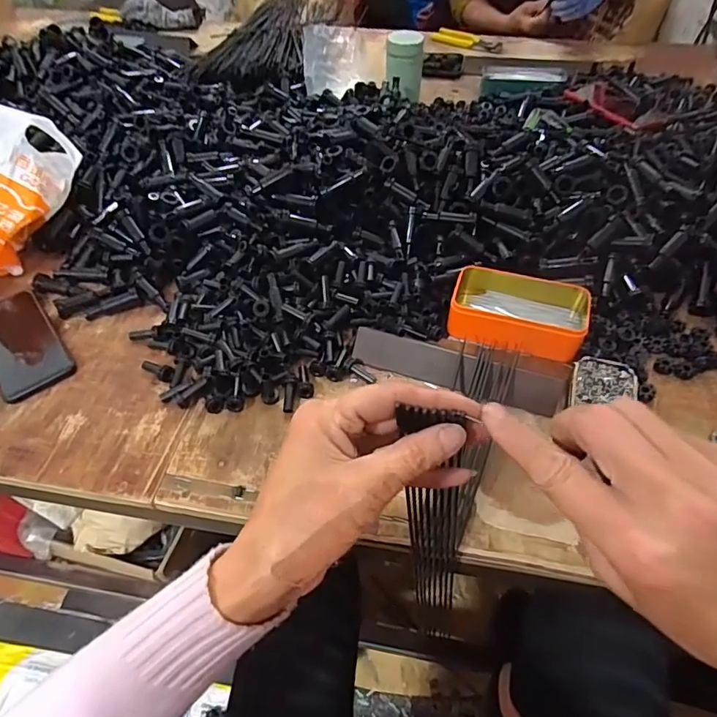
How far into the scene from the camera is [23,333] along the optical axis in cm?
67.3

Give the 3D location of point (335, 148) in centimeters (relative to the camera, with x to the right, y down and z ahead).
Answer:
(-3.0, -27.6, 64.6)

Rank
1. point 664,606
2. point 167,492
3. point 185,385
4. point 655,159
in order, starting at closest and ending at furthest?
point 664,606 < point 167,492 < point 185,385 < point 655,159

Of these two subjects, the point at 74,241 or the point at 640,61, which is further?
the point at 640,61

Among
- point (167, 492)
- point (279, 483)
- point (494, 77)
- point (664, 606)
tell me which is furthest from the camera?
point (494, 77)

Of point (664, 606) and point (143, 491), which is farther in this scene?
point (143, 491)

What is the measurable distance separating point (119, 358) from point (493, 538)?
429mm

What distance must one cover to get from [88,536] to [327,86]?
918 millimetres

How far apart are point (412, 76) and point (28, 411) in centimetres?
76.0

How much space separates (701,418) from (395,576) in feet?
2.448

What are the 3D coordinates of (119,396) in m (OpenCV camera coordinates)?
(-0.252, 0.040, 0.519)

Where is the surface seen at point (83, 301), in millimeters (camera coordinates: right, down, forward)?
(-328, -68, 586)

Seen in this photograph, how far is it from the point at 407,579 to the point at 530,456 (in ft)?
3.073

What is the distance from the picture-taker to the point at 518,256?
0.589m

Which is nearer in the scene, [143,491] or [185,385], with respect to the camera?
[143,491]

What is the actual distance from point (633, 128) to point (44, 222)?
2.693ft

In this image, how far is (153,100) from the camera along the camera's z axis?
31.75 inches

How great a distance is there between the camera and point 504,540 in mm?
420

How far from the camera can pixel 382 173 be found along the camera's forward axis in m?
0.631

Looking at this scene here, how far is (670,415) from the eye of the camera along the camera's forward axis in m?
0.505

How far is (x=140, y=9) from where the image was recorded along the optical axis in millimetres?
1087

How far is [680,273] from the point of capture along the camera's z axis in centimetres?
57.9

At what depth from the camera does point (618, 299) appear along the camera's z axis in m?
0.561
